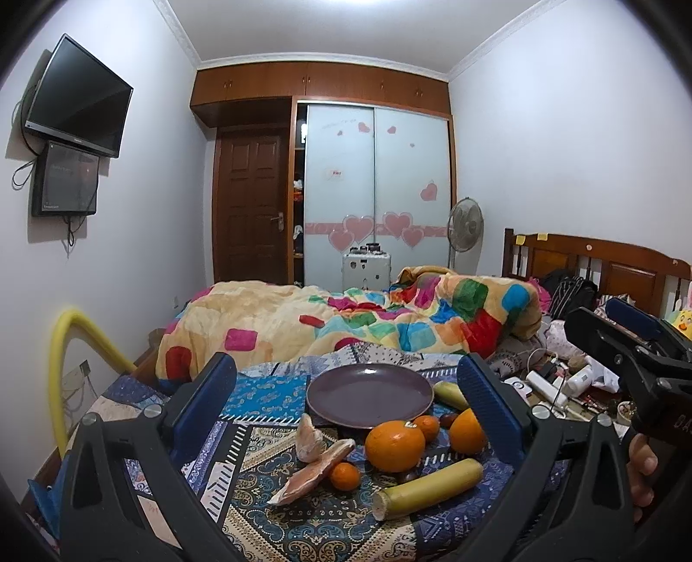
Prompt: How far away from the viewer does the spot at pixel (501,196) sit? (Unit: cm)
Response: 169.0

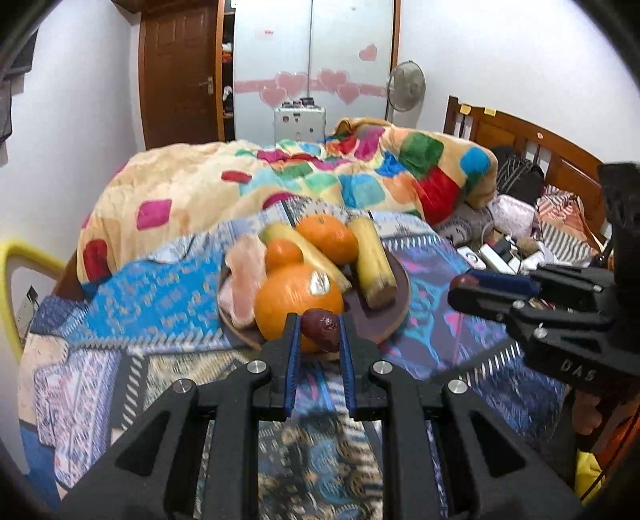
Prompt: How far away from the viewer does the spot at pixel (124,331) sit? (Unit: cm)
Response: 19.4

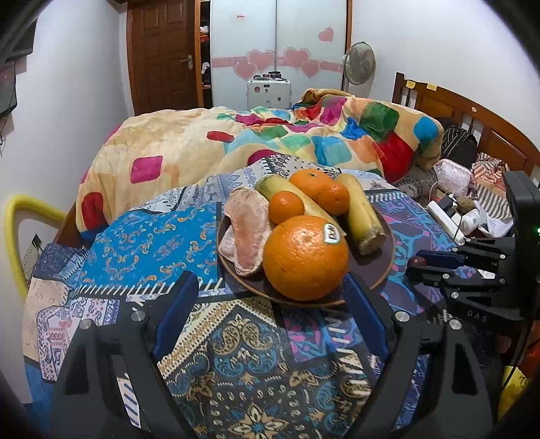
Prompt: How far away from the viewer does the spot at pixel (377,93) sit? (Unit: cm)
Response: 145.6

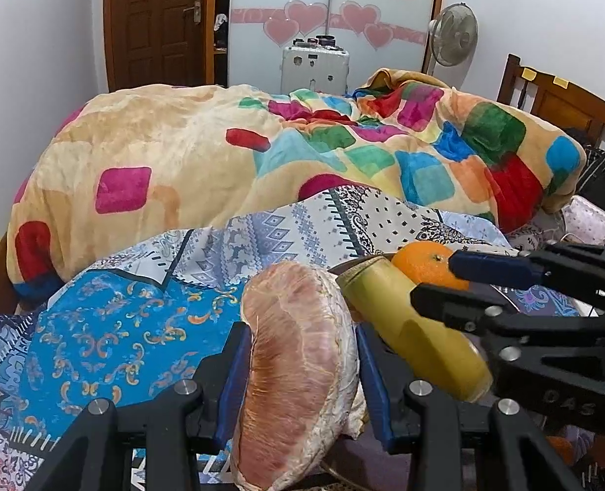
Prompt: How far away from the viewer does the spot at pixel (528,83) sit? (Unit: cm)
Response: 104.3

